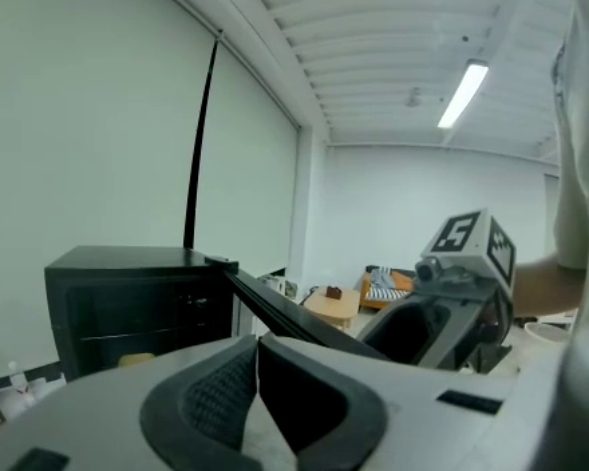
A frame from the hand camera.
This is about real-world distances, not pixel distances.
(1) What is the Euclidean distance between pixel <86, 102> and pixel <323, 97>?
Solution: 2.67 m.
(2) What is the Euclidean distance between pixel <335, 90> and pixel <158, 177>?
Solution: 2.42 m.
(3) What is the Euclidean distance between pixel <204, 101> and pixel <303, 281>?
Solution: 2.47 m.
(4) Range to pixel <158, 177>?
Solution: 0.90 m.
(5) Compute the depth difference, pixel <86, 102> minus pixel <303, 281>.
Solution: -2.41 m.
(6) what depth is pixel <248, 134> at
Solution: 1.61 m.
